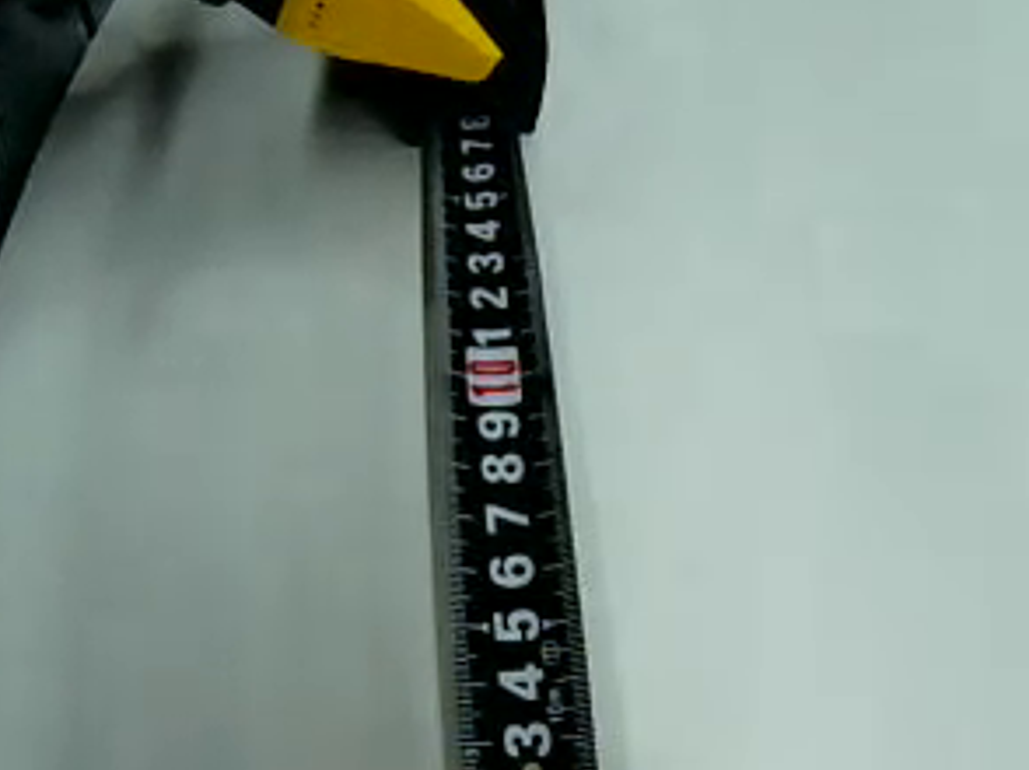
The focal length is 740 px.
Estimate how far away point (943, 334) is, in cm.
15.4
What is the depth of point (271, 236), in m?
0.171
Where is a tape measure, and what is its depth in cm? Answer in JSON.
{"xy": [516, 680], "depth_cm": 11.3}
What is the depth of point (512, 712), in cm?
11.2
